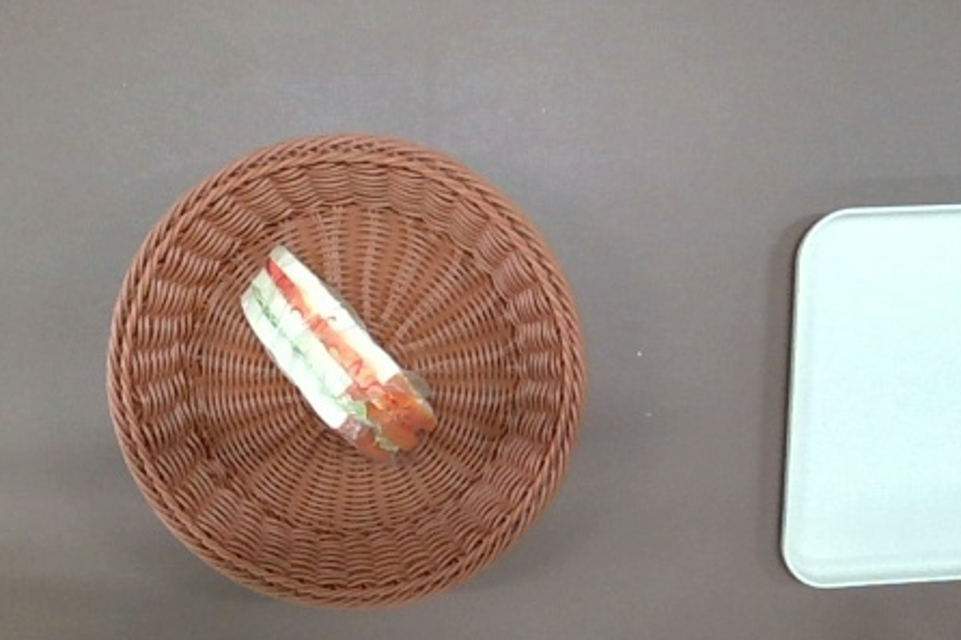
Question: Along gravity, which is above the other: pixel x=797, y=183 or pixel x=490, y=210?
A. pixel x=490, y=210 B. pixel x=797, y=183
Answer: A

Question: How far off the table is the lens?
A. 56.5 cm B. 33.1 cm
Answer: A

